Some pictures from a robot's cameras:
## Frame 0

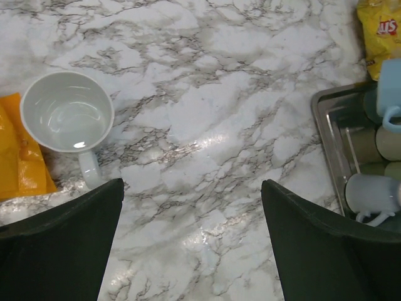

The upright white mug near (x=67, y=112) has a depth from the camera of 33 cm.
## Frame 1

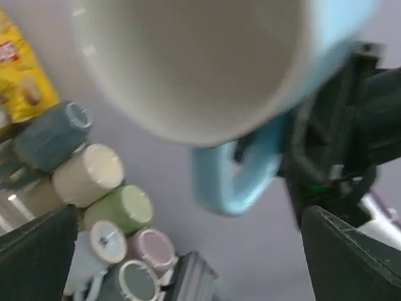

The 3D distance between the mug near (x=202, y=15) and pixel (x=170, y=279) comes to 74 cm.
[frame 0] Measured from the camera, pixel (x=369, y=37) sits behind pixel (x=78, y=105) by 19 cm.
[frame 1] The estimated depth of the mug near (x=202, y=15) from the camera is 16 cm.
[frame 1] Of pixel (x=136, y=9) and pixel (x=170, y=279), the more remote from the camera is pixel (x=170, y=279).
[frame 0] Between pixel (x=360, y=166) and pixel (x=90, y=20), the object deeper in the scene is pixel (x=360, y=166).
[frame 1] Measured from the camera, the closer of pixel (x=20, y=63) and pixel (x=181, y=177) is pixel (x=20, y=63).
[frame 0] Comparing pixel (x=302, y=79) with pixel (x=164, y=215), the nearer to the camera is pixel (x=164, y=215).
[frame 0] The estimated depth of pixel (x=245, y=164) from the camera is 42 cm.
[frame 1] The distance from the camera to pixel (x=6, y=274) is 10 cm.
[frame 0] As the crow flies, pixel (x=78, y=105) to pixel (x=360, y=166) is 55 cm.
